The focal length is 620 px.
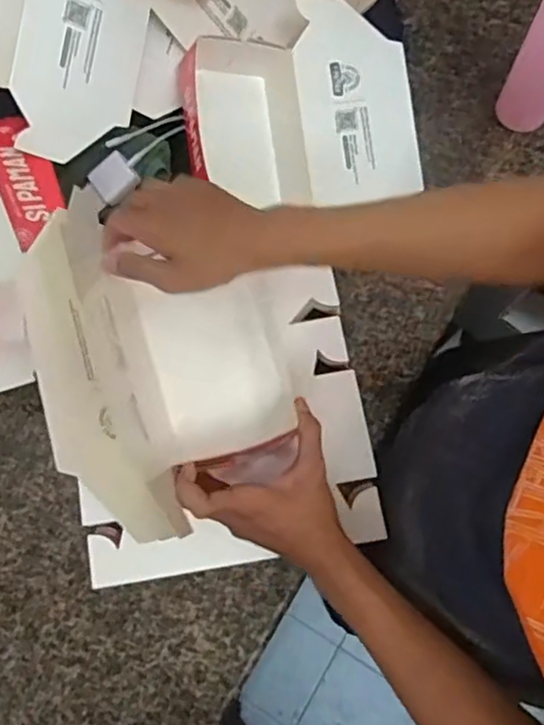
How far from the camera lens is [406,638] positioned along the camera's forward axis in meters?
0.471

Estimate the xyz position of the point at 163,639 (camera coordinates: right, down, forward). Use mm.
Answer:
(-108, 270, 600)

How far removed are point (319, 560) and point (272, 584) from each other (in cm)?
12.9

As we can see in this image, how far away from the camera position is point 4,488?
634 millimetres

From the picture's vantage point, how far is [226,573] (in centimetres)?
61.5

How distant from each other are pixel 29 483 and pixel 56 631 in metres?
0.148

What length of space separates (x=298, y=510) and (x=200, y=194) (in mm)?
270

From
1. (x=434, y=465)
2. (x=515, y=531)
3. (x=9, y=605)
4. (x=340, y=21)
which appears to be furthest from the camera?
(x=340, y=21)

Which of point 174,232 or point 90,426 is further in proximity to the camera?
point 174,232

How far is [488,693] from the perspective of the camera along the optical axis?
44.3 centimetres

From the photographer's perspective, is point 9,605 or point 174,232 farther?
point 9,605

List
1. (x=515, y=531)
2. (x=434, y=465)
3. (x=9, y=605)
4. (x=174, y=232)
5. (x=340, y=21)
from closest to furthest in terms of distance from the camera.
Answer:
(x=515, y=531), (x=174, y=232), (x=434, y=465), (x=9, y=605), (x=340, y=21)

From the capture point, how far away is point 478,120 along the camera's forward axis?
0.751m

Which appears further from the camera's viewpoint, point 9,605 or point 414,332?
point 414,332

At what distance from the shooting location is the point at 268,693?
4.413ft

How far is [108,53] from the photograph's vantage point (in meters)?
0.613

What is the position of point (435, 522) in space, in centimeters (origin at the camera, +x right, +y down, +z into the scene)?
(13.1, 13.1, 51.5)

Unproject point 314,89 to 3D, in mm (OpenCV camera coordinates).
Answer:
(43, -293, 664)

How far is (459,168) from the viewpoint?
73.3cm

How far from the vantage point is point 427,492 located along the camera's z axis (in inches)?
20.99

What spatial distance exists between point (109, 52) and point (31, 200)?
0.185 metres

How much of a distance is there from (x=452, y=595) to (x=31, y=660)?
15.93 inches

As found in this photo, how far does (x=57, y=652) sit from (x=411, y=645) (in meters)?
0.345
